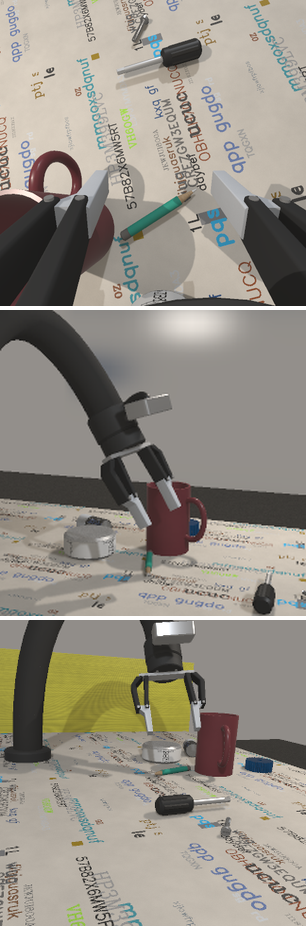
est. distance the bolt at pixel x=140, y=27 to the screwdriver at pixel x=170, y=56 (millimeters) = 74
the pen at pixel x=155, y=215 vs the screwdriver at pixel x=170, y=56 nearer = pen
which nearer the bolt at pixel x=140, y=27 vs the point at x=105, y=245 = point at x=105, y=245
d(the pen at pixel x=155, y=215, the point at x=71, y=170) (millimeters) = 96
